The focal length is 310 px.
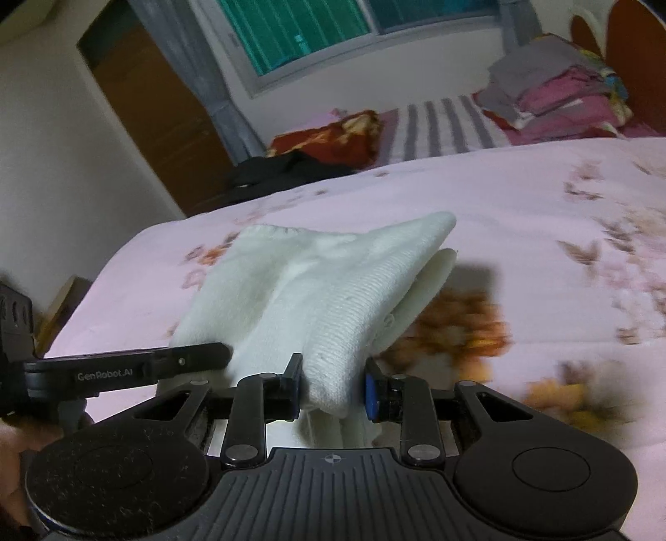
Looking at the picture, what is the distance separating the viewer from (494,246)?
28.1 cm

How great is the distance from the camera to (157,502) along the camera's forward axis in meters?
0.037

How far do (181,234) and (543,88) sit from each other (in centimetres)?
130.6

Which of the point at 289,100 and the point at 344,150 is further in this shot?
the point at 289,100

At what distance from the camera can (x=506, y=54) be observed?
3.669ft

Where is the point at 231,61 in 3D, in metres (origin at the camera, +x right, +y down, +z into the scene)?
(-0.655, -1.447, 1.519)

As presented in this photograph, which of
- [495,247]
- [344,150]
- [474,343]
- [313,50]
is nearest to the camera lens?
[474,343]

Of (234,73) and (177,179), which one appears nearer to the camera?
(234,73)

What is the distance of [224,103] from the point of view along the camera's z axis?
5.414 feet

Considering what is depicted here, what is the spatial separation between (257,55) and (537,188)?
195.0cm

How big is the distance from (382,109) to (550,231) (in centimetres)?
168.1

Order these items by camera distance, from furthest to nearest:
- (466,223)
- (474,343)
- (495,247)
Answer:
(466,223) → (495,247) → (474,343)

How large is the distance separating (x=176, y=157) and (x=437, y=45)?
80.25 inches

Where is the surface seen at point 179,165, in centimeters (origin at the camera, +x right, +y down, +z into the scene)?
(-125.7, -99.2, 216.5)

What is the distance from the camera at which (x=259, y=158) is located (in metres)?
1.206

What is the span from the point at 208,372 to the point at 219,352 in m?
0.016

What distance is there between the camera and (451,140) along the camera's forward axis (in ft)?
3.432

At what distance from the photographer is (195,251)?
529 mm

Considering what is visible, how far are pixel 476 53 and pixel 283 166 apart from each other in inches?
50.03

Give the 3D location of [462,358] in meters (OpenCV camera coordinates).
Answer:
(0.100, 0.056, 0.223)

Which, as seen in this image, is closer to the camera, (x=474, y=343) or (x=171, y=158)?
(x=474, y=343)

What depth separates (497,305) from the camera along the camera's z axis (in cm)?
24.0

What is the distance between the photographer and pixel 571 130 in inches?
29.26
